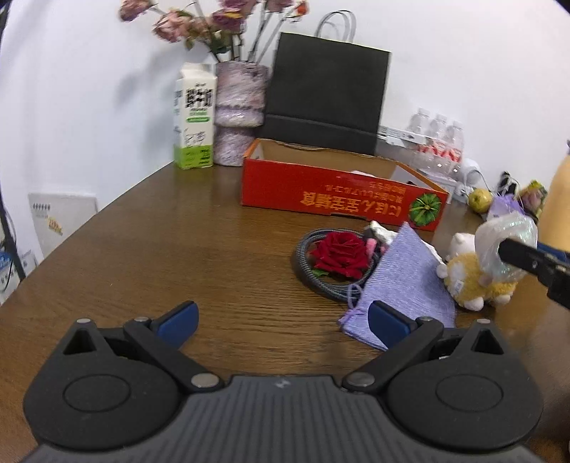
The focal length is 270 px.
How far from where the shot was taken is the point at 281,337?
0.182 m

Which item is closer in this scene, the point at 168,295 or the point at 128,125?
the point at 168,295

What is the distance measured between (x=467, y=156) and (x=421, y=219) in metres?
0.500

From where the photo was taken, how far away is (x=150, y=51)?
530 millimetres

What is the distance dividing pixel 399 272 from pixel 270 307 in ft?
0.392

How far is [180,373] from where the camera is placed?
2.40 inches

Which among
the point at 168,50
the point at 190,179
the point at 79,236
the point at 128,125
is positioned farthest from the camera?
the point at 128,125

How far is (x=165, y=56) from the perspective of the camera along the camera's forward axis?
0.543m

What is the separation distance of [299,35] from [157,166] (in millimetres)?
518

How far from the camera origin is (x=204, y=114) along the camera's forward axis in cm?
49.6

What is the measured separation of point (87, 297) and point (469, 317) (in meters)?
0.359

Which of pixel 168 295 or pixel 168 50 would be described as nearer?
pixel 168 295

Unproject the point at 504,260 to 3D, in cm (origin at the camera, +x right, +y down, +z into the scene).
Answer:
(17.0, 1.7, 15.2)

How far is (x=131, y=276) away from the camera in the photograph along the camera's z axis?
0.703 feet

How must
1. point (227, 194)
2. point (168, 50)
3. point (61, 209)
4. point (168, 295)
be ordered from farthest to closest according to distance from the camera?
point (61, 209)
point (168, 50)
point (227, 194)
point (168, 295)

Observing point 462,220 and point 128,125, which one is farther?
point 128,125

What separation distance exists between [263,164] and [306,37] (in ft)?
1.183

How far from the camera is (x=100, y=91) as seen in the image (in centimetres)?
56.6

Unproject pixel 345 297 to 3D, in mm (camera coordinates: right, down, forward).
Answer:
(52, 51, 216)

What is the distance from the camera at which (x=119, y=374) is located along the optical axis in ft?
0.174

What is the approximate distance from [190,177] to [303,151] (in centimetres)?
24.5

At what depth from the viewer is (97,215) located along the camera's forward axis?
12.05 inches

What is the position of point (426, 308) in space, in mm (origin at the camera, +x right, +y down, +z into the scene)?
(126, 62, 204)
